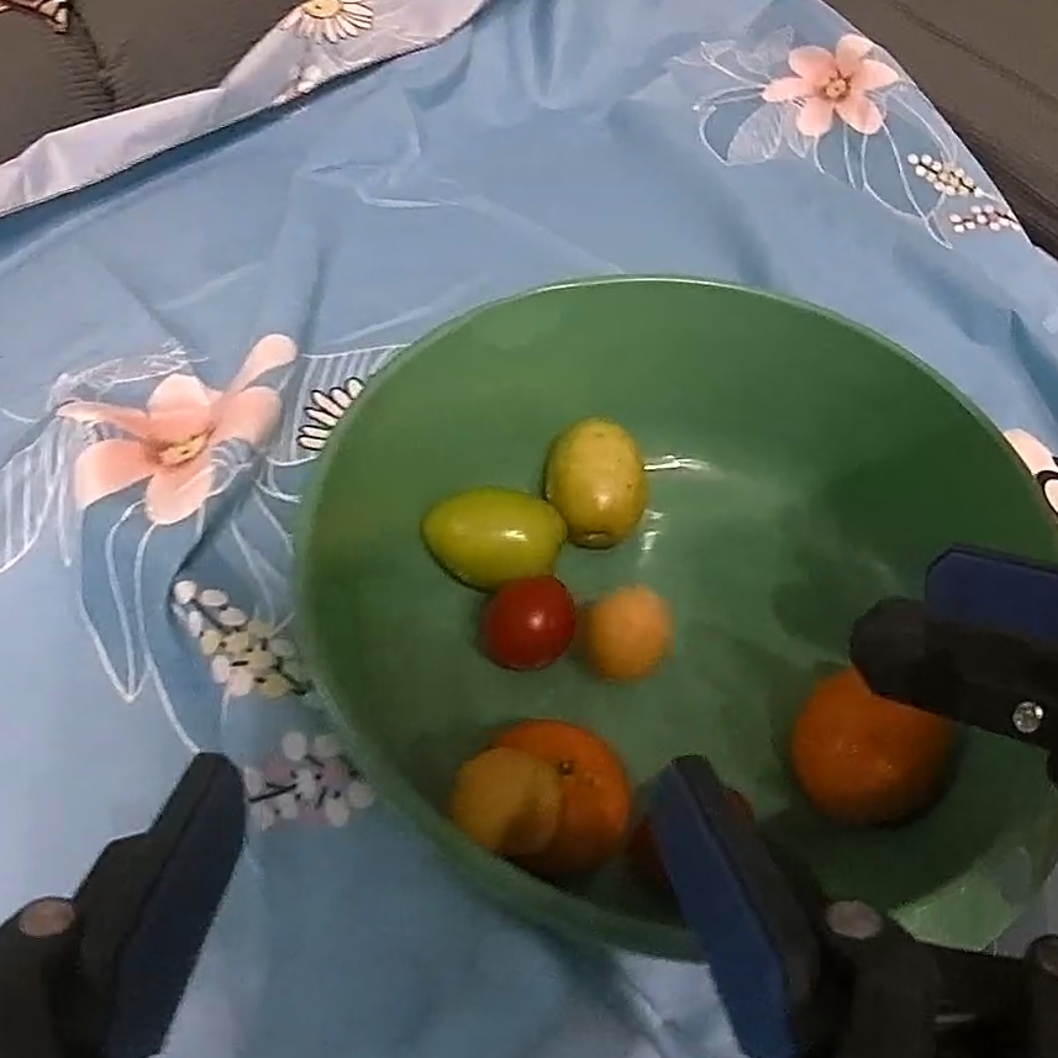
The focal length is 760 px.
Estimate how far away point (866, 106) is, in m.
0.432
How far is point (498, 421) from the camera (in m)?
0.243
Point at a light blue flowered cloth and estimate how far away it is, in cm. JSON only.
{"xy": [49, 478], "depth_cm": 25.7}
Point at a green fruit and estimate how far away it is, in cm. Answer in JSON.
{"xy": [489, 533], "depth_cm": 23.4}
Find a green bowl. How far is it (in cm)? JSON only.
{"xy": [811, 461], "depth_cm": 24.6}
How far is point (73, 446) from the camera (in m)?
0.258
